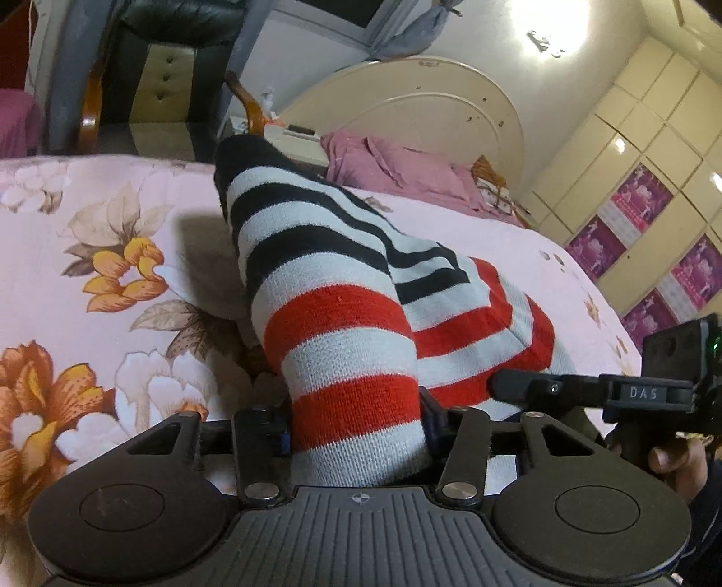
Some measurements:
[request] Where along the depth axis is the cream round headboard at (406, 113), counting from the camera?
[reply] 158.6 cm
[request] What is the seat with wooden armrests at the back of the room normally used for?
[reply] It is used for sitting on.
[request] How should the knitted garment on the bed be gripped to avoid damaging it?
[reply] Pinch it gently, without snagging the knit.
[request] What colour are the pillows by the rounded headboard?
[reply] Pink.
